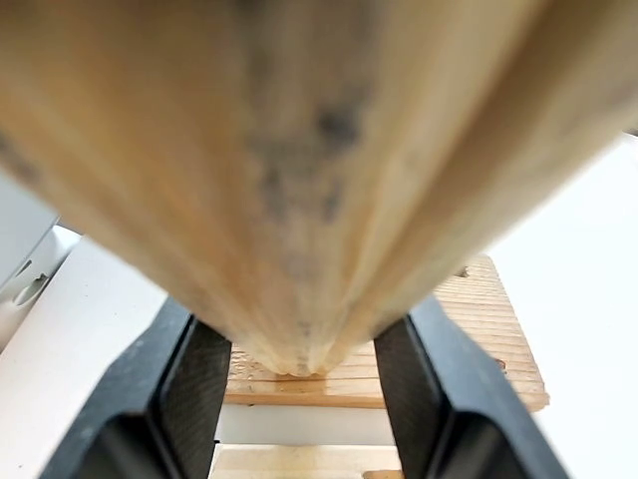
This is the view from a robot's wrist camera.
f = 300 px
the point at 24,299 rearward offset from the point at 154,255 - 0.155 m.
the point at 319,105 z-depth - 0.035 m.
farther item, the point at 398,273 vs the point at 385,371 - The point at 385,371.
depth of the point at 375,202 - 0.044 m.
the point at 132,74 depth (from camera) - 0.033 m.
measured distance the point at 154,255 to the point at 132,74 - 0.029 m.
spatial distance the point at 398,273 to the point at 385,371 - 0.034 m.
